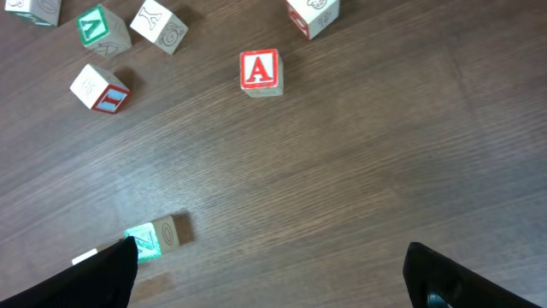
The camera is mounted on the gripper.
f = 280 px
| the point at (x=115, y=192) camera range | 0.271 m. |
| the point at (x=86, y=136) camera range | 0.279 m. |
| depth to the point at (x=416, y=251) | 0.088 m. |
| straight-line distance the point at (x=115, y=192) to the point at (x=86, y=136) | 0.066 m. |
